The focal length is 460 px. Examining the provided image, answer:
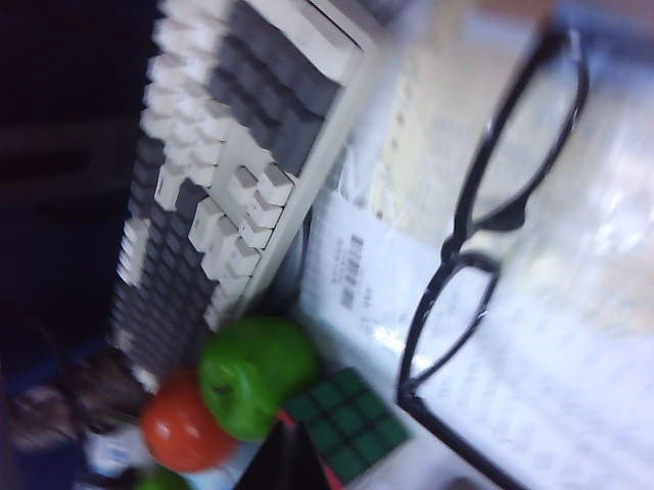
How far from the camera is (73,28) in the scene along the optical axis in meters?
0.264

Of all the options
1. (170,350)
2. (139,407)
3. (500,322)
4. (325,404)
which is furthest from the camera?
(139,407)

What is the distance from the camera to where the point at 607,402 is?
0.176 metres

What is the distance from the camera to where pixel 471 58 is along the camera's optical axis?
190mm

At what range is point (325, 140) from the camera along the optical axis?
0.747 ft

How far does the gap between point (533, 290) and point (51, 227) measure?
1.140 feet

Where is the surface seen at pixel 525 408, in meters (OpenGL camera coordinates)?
(0.084, -0.072, -0.203)

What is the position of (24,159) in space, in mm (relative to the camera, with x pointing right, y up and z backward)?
(-198, 54, -299)

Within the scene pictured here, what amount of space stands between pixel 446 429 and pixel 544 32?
0.191 m

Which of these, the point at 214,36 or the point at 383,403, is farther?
the point at 383,403

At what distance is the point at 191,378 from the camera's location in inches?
13.49

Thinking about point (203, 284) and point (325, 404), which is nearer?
point (325, 404)

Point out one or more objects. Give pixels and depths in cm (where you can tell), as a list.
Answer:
- green apple (257,373): 28.2 cm
- glasses (491,226)

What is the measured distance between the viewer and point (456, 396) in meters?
0.231

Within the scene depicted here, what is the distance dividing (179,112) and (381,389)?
0.208 m

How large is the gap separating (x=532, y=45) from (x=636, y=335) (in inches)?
4.34

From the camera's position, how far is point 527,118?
0.580 feet

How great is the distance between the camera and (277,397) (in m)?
0.284
